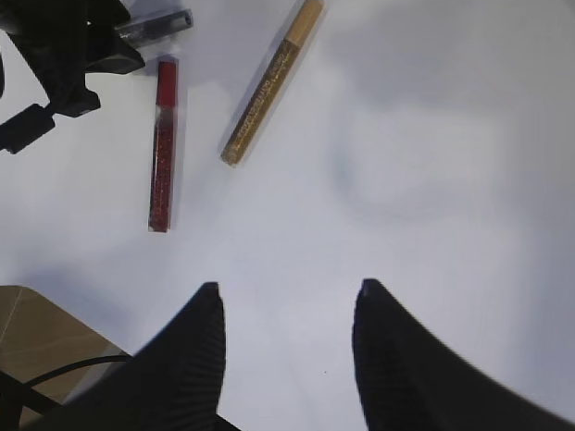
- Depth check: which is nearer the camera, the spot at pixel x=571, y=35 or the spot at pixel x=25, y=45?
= spot at pixel x=25, y=45
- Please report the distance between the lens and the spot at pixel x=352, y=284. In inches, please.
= 13.2
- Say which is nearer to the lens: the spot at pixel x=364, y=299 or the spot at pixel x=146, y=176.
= spot at pixel x=364, y=299
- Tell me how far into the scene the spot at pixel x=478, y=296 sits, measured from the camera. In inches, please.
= 12.4
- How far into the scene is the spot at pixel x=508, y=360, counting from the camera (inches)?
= 12.4
